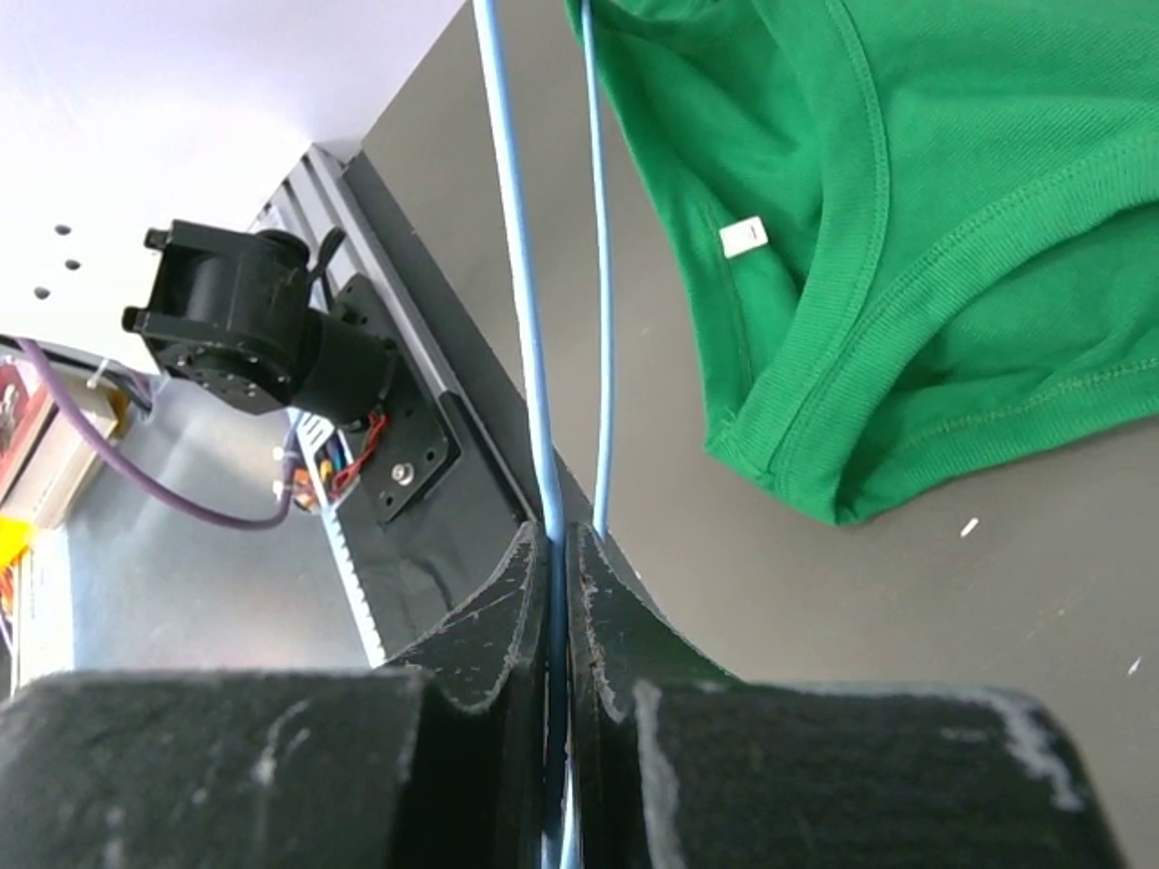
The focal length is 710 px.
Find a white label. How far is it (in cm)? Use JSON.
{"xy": [743, 236], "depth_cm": 29.5}
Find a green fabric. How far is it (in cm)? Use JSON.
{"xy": [944, 315], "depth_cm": 24.2}
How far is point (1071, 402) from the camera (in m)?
0.229
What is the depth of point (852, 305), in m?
0.257
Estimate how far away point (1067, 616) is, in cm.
23.0
